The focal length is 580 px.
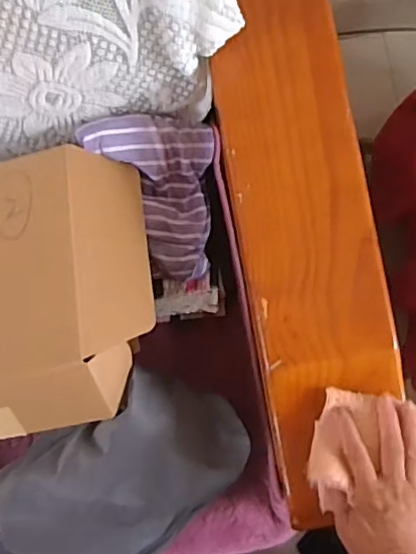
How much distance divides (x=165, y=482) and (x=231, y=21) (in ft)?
1.687

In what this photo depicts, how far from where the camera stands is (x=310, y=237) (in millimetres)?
595

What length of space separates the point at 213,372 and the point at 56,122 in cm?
37.7

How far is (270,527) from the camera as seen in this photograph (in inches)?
30.30

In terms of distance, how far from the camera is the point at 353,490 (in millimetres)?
536

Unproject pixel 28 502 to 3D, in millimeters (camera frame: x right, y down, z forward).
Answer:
(-203, 257, 664)

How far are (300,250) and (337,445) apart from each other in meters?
0.197

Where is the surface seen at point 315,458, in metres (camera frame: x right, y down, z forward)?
(0.104, 0.176, 0.554)

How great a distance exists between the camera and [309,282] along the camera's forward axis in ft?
1.934

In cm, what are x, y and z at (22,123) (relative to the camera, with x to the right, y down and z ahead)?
(-22.0, -18.2, 69.7)

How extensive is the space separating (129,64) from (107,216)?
0.165 m

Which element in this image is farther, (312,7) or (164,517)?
(164,517)

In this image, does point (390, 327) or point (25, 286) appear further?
point (25, 286)

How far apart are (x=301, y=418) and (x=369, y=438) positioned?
68 millimetres

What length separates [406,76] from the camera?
124.1cm

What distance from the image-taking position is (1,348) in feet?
2.119

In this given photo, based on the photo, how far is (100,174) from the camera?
26.35 inches

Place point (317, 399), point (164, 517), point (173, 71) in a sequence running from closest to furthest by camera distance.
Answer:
point (317, 399) → point (173, 71) → point (164, 517)

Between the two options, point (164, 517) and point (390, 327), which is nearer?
point (390, 327)

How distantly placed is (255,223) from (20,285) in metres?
0.271

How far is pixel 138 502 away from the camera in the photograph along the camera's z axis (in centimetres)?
69.4

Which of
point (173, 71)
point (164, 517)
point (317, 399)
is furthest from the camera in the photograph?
point (164, 517)

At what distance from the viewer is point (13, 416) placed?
65.0 centimetres
